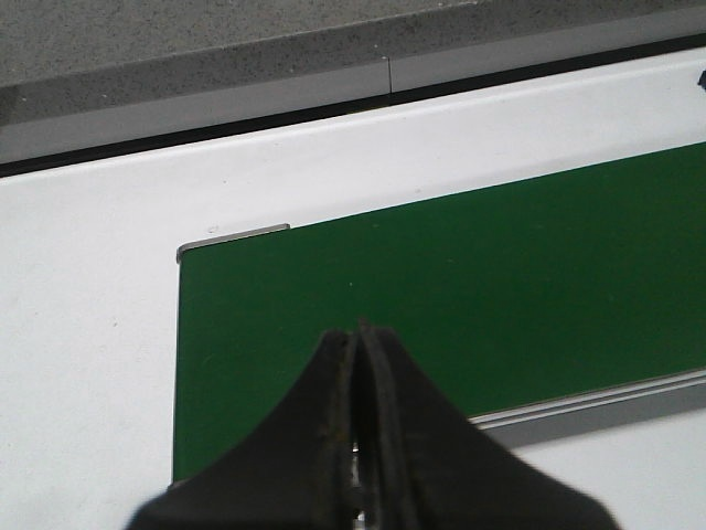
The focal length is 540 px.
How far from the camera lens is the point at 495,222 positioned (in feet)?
1.169

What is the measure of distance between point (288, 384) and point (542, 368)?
0.459 ft

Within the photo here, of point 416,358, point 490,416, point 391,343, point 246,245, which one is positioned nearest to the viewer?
point 391,343

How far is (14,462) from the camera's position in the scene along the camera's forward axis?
14.45 inches

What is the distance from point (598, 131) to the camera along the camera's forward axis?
486mm

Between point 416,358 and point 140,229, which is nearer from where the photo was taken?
point 416,358

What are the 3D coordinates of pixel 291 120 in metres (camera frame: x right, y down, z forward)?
(-0.062, -0.121, 0.543)

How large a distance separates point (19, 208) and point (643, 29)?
1.993ft

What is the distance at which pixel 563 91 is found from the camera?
52.4 cm

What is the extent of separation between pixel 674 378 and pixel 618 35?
36.6cm

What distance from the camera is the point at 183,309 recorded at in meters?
0.345

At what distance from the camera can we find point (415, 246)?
1.156 ft

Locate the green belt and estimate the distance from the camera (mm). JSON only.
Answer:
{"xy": [441, 287], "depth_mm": 333}

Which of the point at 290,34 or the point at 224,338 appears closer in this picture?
the point at 224,338

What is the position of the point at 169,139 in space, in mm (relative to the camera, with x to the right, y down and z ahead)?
(-183, -102, 542)

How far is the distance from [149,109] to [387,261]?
0.298 meters

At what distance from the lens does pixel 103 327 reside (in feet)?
1.389

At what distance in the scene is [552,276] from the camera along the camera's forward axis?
32.8cm
